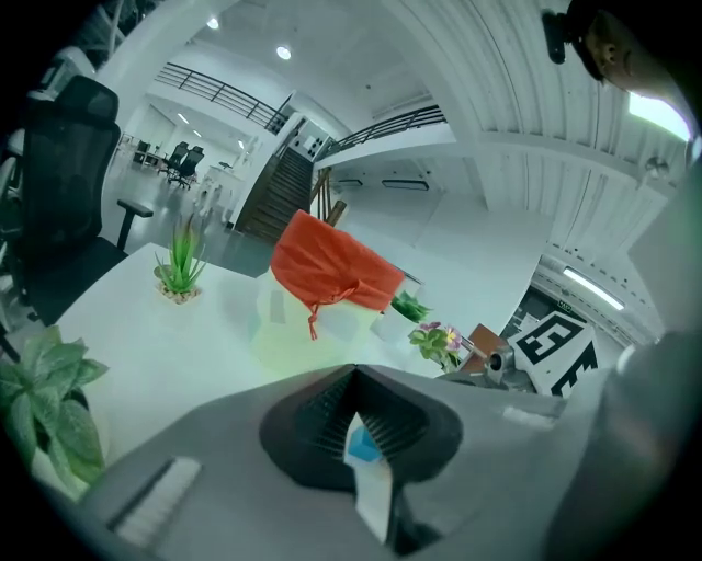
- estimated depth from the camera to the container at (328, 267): 16 cm.
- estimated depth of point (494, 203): 195 cm.
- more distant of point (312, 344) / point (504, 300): Point (504, 300).
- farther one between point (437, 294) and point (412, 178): Point (412, 178).
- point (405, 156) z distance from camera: 213 cm.
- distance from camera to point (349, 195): 454 cm.
